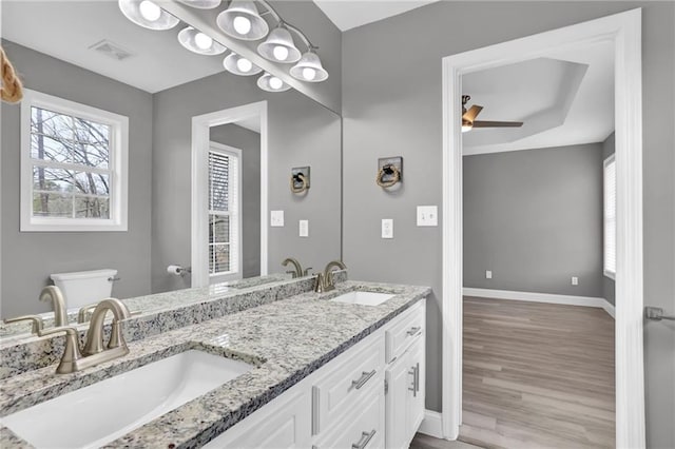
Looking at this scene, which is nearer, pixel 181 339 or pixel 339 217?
pixel 181 339

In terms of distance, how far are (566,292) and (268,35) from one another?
229 inches

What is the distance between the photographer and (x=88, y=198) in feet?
3.27

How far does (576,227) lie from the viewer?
17.7 feet

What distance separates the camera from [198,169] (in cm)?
140

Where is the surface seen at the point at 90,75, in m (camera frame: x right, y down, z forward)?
(-0.73, -0.44, 1.01)

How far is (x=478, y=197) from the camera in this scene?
6227 mm

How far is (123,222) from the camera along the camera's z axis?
1.11 meters

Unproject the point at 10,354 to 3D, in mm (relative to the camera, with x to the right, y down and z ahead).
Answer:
(-800, 318, 838)

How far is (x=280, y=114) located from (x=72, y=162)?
115 cm

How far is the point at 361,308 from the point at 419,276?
69 centimetres

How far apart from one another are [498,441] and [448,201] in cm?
141

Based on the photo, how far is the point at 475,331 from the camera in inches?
159

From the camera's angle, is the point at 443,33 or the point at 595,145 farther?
the point at 595,145

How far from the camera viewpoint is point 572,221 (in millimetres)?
5434

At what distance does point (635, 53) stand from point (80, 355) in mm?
2468

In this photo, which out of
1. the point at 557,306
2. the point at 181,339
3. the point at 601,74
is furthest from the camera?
the point at 557,306

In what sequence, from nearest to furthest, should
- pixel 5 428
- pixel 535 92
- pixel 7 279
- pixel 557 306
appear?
pixel 5 428, pixel 7 279, pixel 535 92, pixel 557 306

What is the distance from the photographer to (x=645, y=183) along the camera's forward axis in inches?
62.7

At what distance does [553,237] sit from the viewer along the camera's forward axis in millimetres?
5570

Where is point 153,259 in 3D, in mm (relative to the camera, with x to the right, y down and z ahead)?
(-658, 126, 1228)

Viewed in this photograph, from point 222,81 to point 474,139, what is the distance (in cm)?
503

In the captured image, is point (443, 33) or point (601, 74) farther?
point (601, 74)
